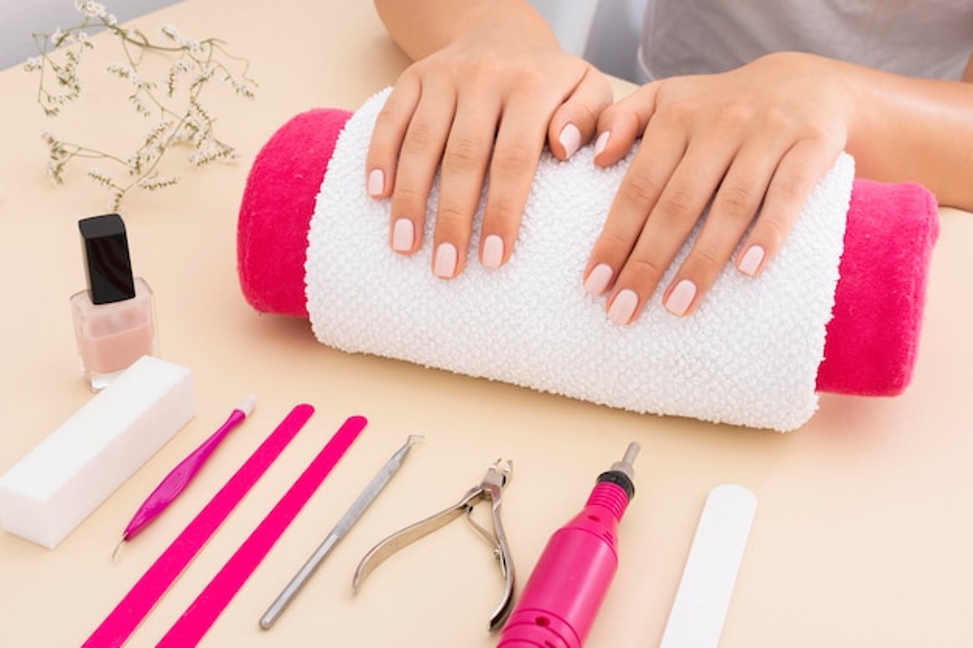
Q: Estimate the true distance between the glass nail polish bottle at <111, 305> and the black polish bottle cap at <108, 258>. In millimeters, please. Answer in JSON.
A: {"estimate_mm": 27}
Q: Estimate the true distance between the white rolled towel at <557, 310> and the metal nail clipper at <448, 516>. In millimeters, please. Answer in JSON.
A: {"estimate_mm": 114}
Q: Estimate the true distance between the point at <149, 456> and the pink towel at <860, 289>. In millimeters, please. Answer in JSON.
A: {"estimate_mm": 333}
